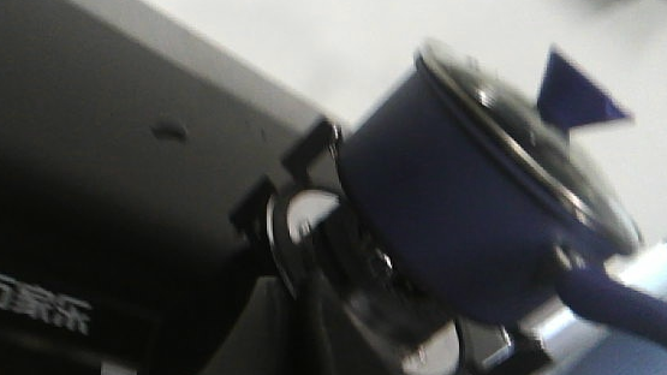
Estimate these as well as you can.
**Question:** The pot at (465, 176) is on the left or the right of the end effector?
**Answer:** right

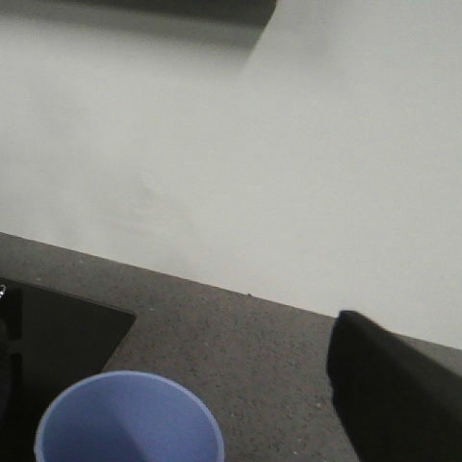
**Question:** The pale blue ribbed cup is on the left or the right of the end effector?
**Answer:** left

